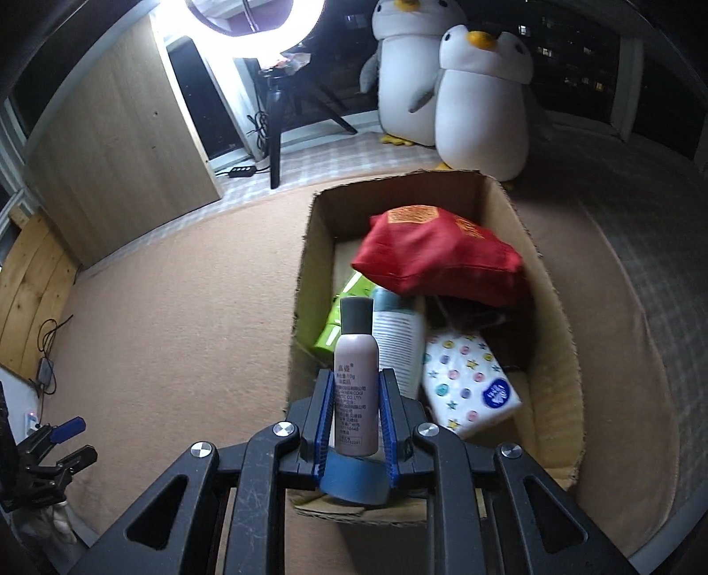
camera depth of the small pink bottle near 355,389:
10.8 cm.
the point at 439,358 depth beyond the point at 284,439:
9.6 cm.
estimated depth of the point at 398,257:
17.3 cm.
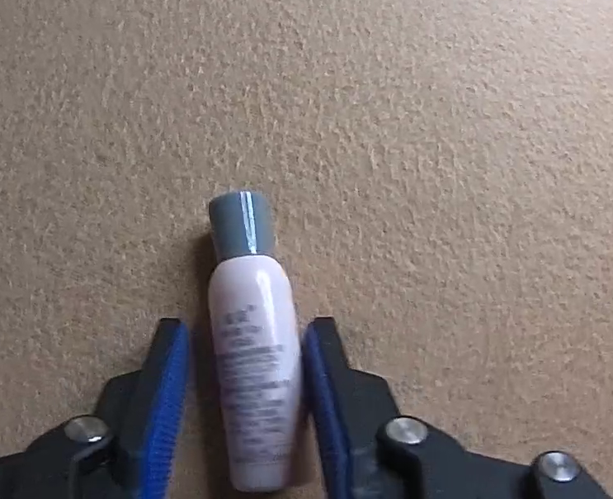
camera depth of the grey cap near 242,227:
12.2 cm.
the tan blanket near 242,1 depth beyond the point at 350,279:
2.5 cm.
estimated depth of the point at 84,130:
14.7 cm.
